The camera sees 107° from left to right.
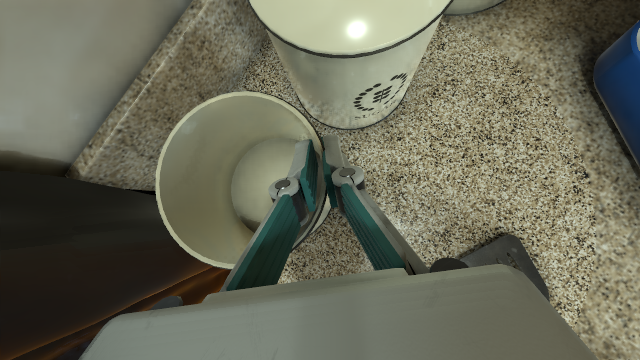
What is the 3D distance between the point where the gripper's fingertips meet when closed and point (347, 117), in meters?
0.11

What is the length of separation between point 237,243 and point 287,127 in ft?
0.37

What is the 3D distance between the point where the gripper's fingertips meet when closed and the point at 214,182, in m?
0.12

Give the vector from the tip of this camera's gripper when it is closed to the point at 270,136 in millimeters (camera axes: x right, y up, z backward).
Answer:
(-54, 34, -90)

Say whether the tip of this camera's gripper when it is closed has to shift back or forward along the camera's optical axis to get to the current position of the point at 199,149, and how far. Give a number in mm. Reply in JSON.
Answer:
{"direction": "forward", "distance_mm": 28}

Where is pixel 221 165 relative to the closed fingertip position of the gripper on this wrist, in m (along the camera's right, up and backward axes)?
(-0.100, 0.001, -0.069)

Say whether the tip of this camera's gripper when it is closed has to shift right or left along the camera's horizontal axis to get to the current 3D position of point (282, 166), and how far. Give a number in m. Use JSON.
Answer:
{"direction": "left", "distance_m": 0.042}

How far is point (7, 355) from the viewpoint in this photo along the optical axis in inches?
6.63

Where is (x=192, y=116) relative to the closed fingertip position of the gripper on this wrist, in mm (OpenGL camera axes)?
(-91, 32, 2)

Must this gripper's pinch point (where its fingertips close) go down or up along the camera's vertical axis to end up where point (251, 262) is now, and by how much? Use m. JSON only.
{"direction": "down", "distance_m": 0.044}

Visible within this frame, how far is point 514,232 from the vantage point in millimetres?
271

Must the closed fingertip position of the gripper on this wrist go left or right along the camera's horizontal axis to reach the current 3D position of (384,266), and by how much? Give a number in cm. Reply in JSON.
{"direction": "right", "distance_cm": 2.3}

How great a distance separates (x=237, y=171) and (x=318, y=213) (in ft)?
0.51

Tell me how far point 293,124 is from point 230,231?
11.6 cm

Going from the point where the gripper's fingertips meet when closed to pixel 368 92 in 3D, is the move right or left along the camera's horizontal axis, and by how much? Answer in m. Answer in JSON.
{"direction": "right", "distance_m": 0.043}

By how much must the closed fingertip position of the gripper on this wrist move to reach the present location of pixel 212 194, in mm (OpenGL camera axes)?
(-104, -28, -58)

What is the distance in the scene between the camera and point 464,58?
300 mm

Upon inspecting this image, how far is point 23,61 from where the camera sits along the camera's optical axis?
0.17m

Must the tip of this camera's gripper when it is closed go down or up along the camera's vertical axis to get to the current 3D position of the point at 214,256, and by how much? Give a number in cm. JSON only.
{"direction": "down", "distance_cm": 6.6}

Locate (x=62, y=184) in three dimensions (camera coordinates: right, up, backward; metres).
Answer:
(-0.229, -0.004, -0.211)
